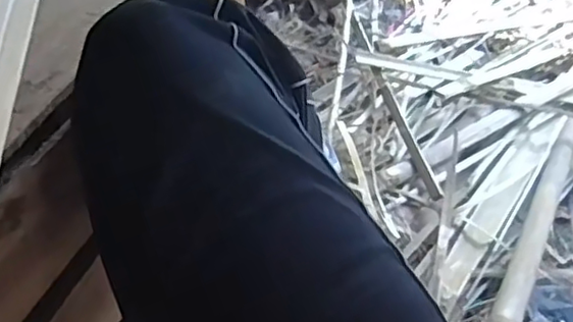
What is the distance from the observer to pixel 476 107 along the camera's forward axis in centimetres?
103.1

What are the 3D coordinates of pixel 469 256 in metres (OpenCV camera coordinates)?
(0.231, 0.121, 0.830)

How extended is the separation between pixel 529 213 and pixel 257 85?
2.053 ft

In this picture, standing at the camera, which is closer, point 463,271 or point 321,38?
point 463,271

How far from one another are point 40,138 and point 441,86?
2.424 ft

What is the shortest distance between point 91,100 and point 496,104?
82.3 cm

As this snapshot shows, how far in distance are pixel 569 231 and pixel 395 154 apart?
266 mm

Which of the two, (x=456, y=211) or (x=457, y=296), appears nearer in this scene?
(x=457, y=296)

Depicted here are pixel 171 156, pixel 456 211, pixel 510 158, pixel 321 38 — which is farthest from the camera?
pixel 321 38

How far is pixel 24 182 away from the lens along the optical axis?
1.275 feet

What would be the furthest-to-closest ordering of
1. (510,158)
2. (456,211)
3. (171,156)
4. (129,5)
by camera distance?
(510,158), (456,211), (129,5), (171,156)

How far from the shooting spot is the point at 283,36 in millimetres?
1207

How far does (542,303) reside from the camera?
0.813 meters

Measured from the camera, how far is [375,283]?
33.7cm

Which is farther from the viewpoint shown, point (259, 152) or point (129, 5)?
point (129, 5)

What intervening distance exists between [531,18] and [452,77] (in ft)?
1.260

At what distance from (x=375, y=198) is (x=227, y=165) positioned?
56.5cm

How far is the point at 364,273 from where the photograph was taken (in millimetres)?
336

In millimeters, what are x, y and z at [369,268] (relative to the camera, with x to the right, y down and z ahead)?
(43, 56, 338)

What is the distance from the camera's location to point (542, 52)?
1.201 meters

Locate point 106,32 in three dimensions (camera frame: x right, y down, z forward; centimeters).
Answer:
(-10.1, -7.2, 35.7)

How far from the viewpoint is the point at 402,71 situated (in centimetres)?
105.1

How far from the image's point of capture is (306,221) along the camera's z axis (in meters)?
0.331
